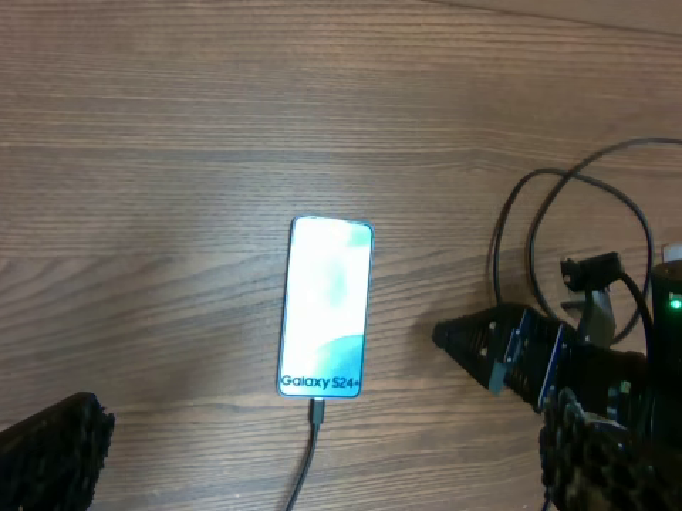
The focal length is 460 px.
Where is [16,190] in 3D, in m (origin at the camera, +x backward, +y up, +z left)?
(-0.354, 0.051, 0.255)

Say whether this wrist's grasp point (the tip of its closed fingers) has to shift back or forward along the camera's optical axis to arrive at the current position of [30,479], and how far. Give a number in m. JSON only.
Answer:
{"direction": "back", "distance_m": 0.022}

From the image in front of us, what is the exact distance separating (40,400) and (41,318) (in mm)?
63

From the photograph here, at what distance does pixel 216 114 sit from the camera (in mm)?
404

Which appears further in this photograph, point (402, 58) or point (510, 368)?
point (402, 58)

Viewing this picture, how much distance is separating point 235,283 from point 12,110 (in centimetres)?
22.3

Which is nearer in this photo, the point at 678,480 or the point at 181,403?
the point at 678,480

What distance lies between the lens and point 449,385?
0.452 metres

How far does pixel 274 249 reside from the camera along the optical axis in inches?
16.17

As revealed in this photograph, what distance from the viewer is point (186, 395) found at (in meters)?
0.380

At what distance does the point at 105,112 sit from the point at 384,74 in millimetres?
257

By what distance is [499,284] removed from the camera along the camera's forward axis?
476 millimetres

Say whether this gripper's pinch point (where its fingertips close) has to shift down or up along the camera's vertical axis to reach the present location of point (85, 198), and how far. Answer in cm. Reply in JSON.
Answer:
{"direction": "up", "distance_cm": 8.1}

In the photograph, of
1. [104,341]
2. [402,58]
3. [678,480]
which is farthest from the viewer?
[402,58]

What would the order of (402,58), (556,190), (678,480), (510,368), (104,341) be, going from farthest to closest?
(556,190) → (402,58) → (104,341) → (510,368) → (678,480)

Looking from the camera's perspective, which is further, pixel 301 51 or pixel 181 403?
pixel 301 51

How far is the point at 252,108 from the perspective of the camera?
414 mm

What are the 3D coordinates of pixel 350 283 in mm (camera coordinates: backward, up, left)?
(-419, -25, -8)

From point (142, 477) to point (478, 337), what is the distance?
11.42 inches

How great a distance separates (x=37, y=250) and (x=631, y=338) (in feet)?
1.956

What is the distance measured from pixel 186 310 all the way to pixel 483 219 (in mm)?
302

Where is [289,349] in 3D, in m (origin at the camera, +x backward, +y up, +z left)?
(-0.400, -0.082, 0.045)

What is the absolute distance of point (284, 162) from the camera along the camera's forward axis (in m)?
0.419

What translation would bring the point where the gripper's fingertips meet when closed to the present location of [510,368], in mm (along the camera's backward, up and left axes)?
(-247, -49, -128)

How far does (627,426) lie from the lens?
0.303 metres

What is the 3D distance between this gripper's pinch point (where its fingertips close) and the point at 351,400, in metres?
0.341

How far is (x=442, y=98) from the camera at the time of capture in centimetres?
47.1
